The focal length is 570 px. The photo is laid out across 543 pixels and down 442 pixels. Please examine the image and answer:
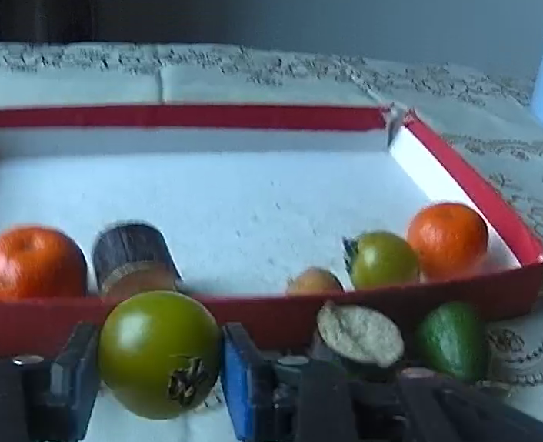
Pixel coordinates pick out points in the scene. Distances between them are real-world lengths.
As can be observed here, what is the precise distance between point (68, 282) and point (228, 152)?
0.640 feet

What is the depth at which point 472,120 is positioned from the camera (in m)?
0.552

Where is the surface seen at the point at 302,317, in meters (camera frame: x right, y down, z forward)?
(0.013, 0.038, 0.226)

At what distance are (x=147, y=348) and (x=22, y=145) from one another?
267mm

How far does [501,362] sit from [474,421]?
185 millimetres

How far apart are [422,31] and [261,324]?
110.3cm

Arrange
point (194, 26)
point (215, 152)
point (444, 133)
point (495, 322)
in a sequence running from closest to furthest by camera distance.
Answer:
point (495, 322) → point (215, 152) → point (444, 133) → point (194, 26)

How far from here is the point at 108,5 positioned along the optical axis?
4.162 ft

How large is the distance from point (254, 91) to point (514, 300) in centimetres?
33.4

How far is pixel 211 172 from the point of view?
36.4cm

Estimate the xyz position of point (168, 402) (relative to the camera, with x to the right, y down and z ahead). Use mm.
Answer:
(-23, 42, 127)

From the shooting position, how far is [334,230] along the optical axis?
0.330 m

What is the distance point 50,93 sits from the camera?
1.498 ft

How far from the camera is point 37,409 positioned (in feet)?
0.301

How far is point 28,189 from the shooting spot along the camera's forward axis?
314mm

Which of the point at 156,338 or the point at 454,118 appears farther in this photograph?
the point at 454,118

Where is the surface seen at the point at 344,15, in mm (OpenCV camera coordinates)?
(169, -439, 1187)

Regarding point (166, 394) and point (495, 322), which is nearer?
point (166, 394)

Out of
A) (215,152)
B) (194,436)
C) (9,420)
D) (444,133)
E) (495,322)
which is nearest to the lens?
(9,420)

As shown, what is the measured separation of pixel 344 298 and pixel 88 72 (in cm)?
39.4

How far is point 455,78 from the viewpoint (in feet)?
2.255

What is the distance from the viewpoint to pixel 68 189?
12.63 inches

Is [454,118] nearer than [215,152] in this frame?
No
